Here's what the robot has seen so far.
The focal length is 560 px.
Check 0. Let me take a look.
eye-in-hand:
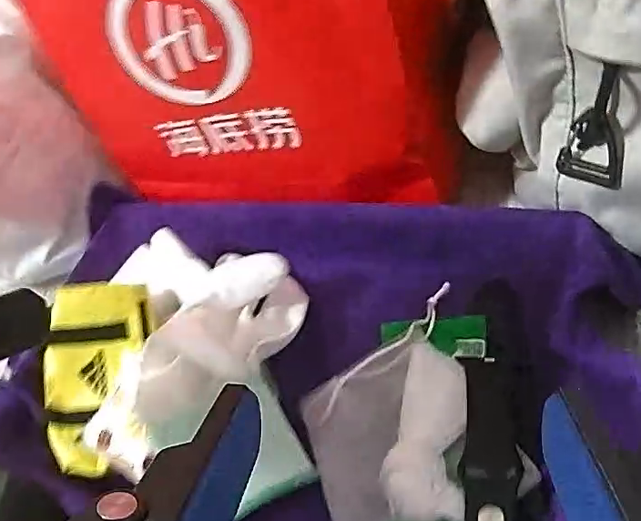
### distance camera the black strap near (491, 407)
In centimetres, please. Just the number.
24.1

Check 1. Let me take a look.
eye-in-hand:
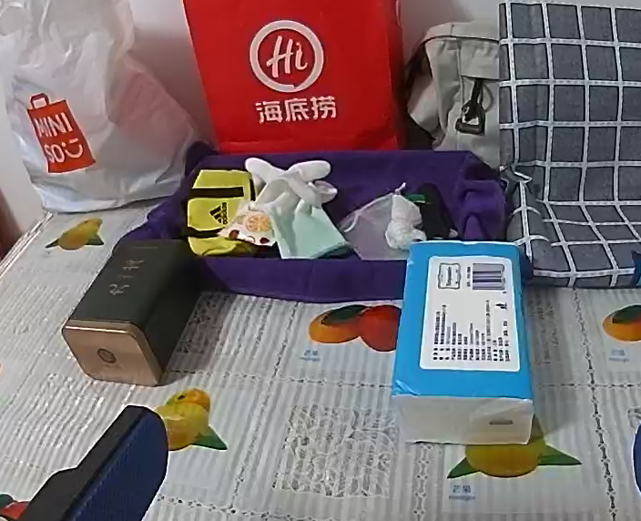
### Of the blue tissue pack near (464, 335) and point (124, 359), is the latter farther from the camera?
yes

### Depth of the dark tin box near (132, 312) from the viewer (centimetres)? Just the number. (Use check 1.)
43.0

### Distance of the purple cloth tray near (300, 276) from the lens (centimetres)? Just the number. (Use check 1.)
49.5

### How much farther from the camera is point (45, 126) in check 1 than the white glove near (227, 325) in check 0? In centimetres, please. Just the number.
32.9

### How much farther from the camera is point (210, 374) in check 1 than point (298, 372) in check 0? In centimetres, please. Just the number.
15.2

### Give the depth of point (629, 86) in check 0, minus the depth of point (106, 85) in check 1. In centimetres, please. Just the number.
-36.1

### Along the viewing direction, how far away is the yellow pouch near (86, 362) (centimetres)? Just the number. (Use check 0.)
30.2

